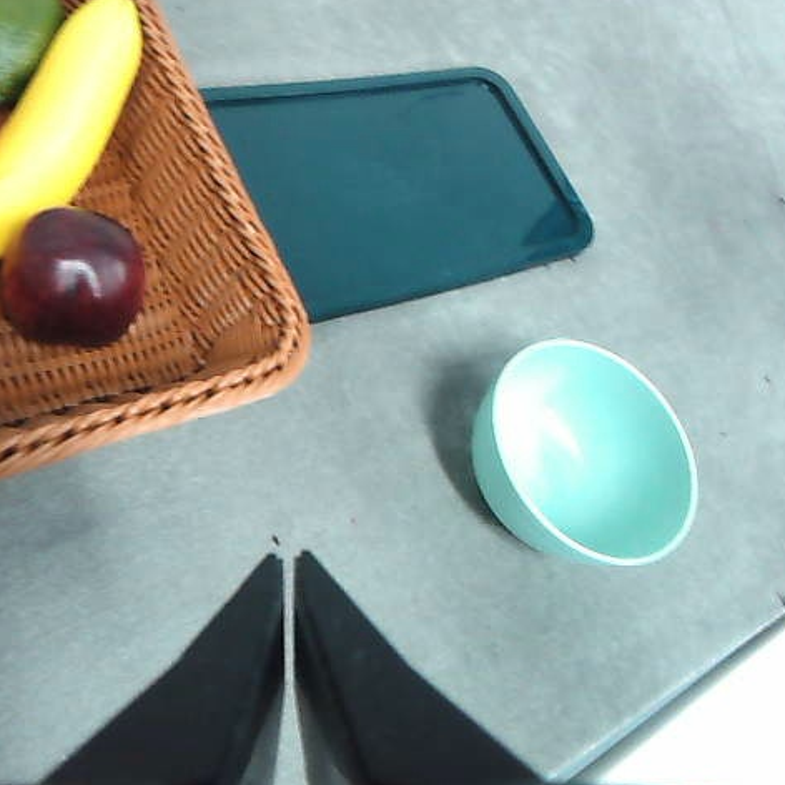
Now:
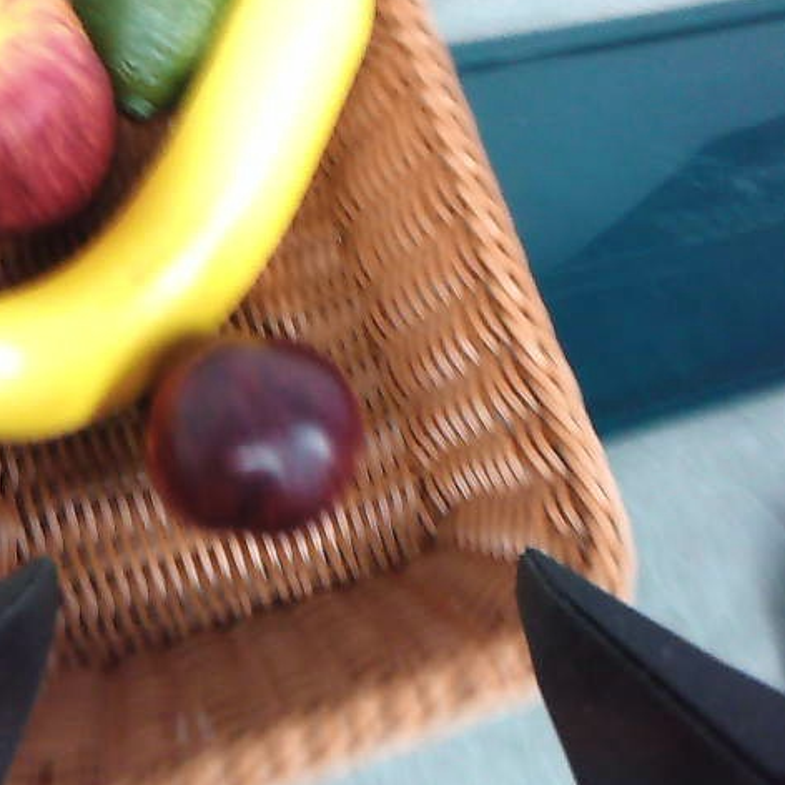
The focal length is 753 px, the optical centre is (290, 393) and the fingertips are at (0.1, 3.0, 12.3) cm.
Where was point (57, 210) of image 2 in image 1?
out of view
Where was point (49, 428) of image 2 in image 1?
out of view
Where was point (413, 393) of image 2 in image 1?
[183, 276]
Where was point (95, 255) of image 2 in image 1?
out of view
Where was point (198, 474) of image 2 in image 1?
[40, 276]
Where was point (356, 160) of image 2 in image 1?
[137, 139]
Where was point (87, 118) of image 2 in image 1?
out of view
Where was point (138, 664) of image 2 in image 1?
[0, 429]
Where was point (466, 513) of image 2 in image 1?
[219, 340]
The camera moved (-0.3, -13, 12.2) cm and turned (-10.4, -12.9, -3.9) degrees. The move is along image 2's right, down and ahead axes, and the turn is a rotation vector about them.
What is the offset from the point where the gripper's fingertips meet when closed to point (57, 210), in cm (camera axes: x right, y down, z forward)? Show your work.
In image 1: out of view, so can't triangulate
Depth by eye ~ 22.0 cm
Right of the camera = (x - centre x) * depth / focal length = (57 - 290) * 22.0 / 753 = -6.8 cm
Down from the camera = (y - centre y) * depth / focal length = (210 - 393) * 22.0 / 753 = -5.3 cm
From the fingertips = (right, down, depth) - fingertips = (-6.8, -5.3, 22.0) - (0.1, 3.0, 12.3) = (-6.9, -8.3, 9.7) cm
Would the fingertips close on that exact spot? no
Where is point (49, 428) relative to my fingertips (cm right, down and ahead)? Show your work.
In image 1: out of view, so can't triangulate
Depth by eye ~ 20.5 cm
Right of the camera = (x - centre x) * depth / focal length = (49 - 290) * 20.5 / 753 = -6.6 cm
Down from the camera = (y - centre y) * depth / focal length = (428 - 393) * 20.5 / 753 = 1.0 cm
From the fingertips = (right, down, depth) - fingertips = (-6.6, 1.0, 20.5) - (0.1, 3.0, 12.3) = (-6.7, -2.0, 8.2) cm
Would the fingertips close on that exact spot? no
